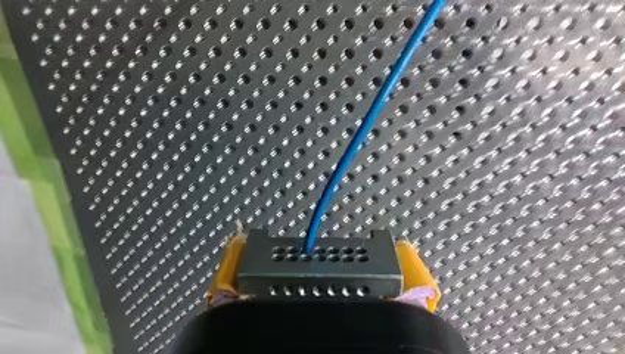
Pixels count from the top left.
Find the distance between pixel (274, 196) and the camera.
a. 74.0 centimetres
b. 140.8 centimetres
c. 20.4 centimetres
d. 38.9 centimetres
d
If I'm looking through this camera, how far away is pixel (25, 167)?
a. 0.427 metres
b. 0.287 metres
a
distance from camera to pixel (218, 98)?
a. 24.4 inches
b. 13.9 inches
b
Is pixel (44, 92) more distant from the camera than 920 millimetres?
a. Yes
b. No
b
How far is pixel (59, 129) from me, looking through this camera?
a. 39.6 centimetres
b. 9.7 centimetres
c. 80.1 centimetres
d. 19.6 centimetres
a
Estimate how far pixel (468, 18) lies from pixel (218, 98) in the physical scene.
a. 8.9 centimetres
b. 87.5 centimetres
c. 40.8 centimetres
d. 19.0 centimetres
d
